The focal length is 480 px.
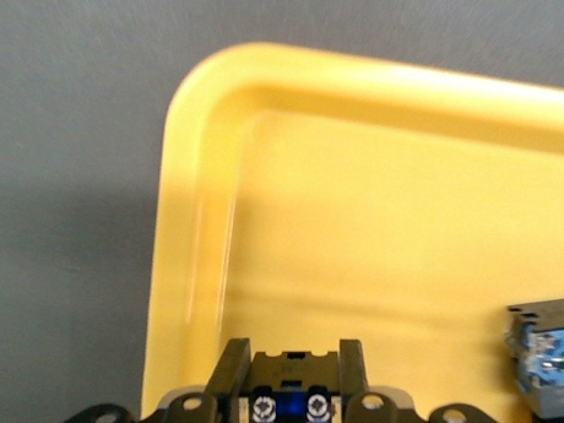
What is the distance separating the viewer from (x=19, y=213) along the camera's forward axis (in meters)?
0.230

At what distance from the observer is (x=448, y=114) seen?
181mm

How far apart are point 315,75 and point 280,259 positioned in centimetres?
8.4

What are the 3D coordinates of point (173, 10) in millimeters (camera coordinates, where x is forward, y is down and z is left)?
(204, -86, 46)

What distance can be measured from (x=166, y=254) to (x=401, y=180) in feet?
0.341

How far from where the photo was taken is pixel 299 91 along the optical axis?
183mm

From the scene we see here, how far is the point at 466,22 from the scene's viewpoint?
0.630ft

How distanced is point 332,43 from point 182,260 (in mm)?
110

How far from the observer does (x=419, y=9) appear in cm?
19.3

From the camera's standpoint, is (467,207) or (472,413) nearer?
(472,413)

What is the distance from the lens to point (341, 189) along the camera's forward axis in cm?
20.9

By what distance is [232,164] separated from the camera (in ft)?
0.681

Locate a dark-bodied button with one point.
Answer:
(297, 401)

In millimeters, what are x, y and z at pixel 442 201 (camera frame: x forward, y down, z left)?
(206, -4, -71)

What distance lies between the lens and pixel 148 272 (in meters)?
0.229

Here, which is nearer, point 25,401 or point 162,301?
point 162,301

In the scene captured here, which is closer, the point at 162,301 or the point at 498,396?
the point at 162,301

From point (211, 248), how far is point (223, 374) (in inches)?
3.08
